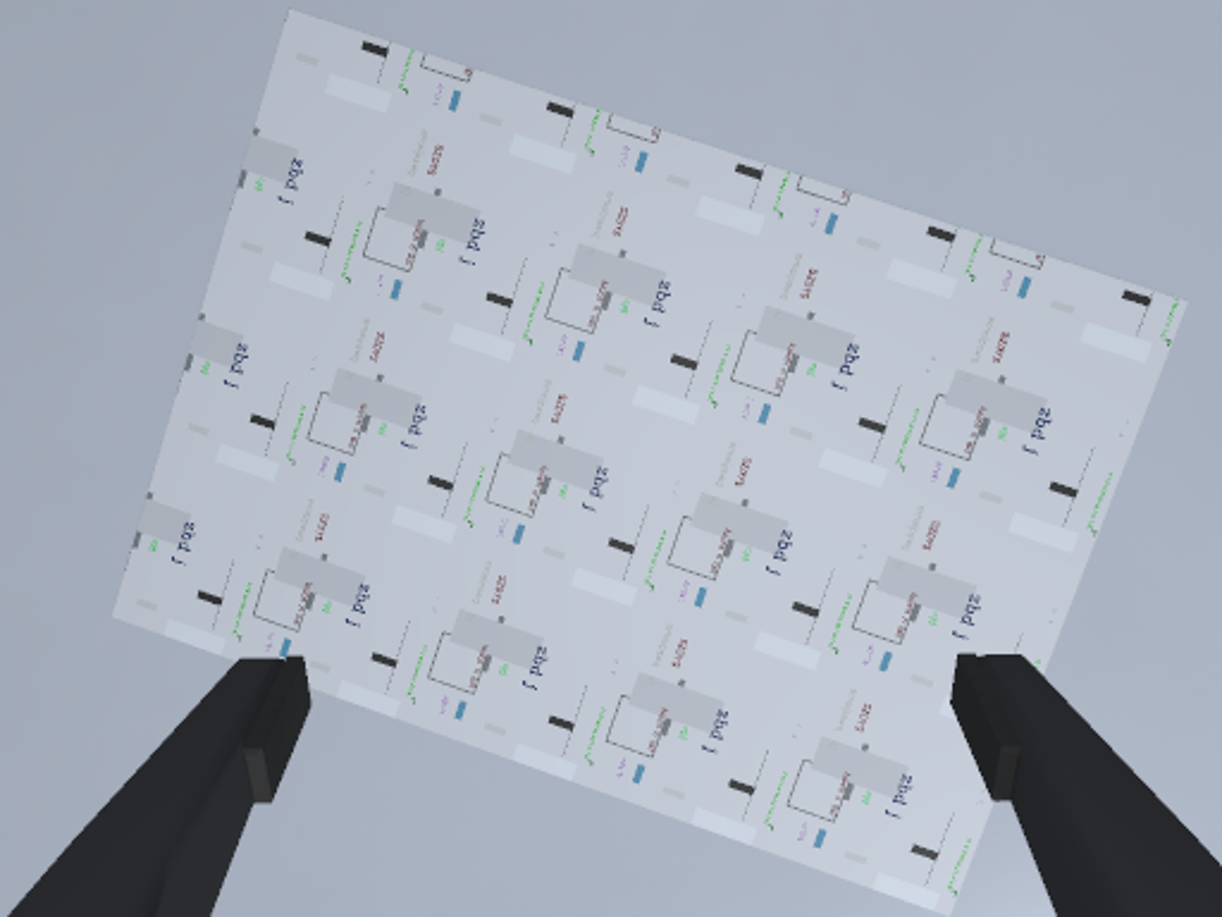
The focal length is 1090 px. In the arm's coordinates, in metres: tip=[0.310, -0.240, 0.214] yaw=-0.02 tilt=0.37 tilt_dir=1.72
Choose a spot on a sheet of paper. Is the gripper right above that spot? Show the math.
Sheet of paper: pixel (633, 454)
Spot straight below the gripper: (673, 477)
Offset right in the picture ~ -0.013 m
Offset up in the picture ~ 0.007 m
Picture right, in the arm's axes = (cos(yaw), sin(yaw)) = (cos(-0.02), sin(-0.02)) = (1.000, -0.020)
Picture up, in the arm's axes = (-sin(yaw), cos(yaw)) = (0.020, 1.000)
Move = offset right * picture right + offset up * picture up = -0.013 * (1.000, -0.020) + 0.007 * (0.020, 1.000) = (-0.013, 0.007) m
Target = tip + move = (0.310, -0.240) + (-0.013, 0.007) = (0.297, -0.233) m
Length of the move = sqrt((-0.013)**2 + 0.007**2) = 0.015 m
Lined up (within 0.02 m)? 0.015 < 0.02, so yes
